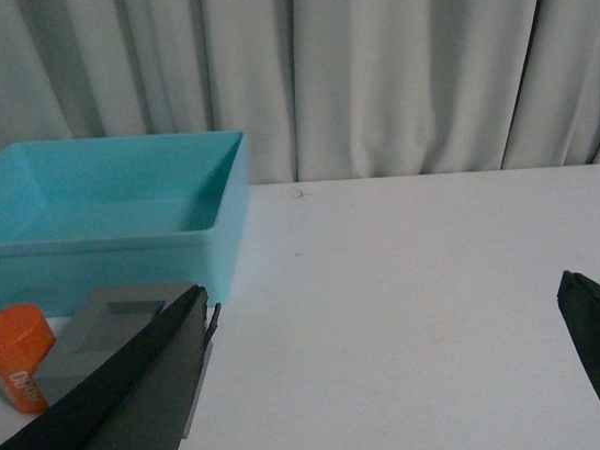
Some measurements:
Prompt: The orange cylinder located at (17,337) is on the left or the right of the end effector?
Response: left

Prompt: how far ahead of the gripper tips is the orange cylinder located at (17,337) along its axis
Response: about 15.2 centimetres

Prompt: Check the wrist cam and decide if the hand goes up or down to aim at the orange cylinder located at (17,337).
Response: down

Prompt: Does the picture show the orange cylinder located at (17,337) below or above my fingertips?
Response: below

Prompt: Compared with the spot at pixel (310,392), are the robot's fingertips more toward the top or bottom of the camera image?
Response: top

